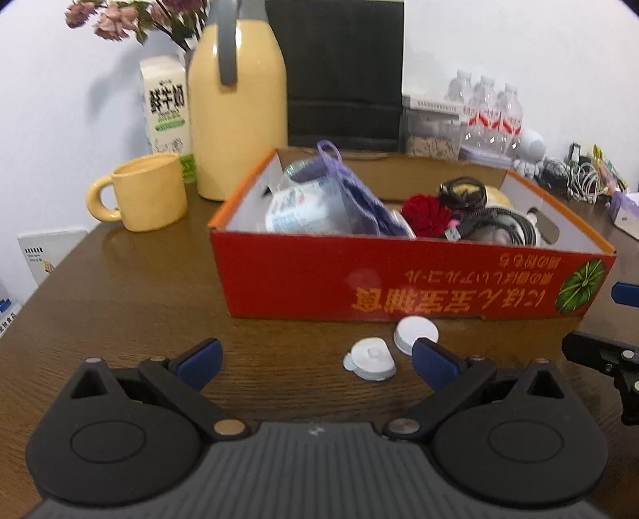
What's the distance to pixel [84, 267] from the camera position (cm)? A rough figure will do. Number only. 26
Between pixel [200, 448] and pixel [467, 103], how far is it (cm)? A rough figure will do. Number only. 68
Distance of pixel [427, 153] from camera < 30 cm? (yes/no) no
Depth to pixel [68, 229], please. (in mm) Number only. 675
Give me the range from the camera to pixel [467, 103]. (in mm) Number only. 499
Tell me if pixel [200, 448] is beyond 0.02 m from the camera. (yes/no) yes
